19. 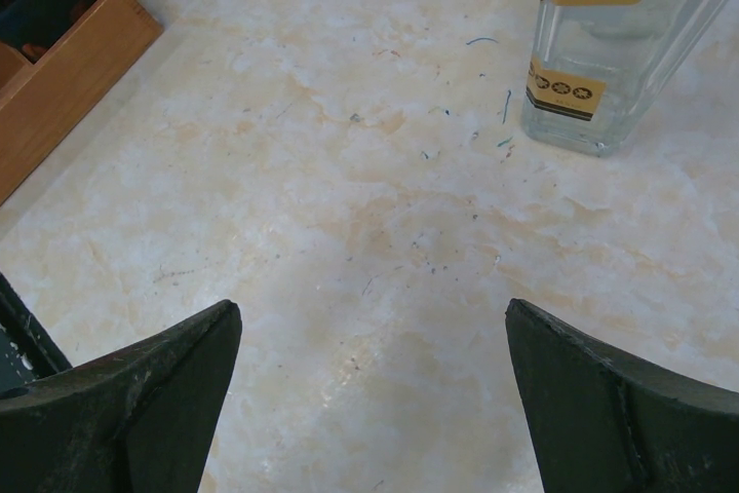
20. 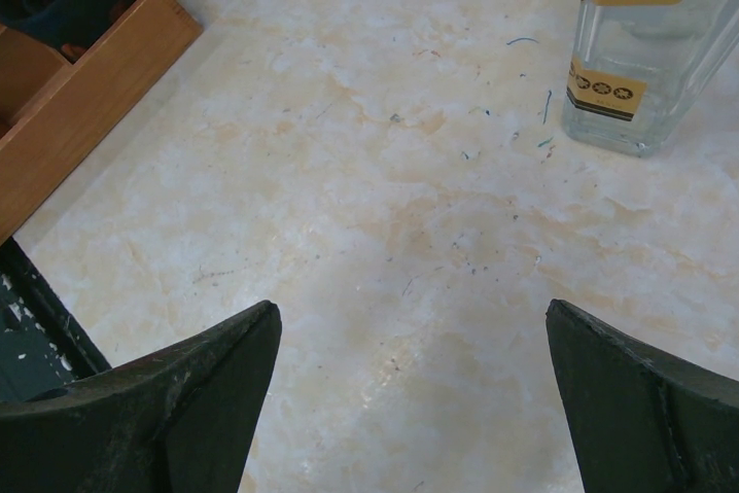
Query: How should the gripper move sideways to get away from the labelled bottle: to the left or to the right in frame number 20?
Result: left
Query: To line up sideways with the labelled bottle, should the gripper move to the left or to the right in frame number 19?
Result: right
